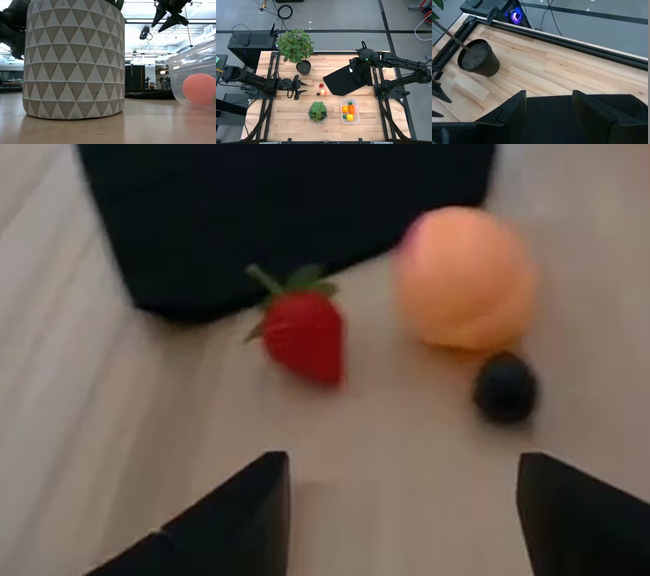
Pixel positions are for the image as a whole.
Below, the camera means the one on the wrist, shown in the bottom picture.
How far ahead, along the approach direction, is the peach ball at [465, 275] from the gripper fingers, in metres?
0.111 m ahead.
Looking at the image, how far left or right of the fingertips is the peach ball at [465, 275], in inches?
1.1 in right or so.
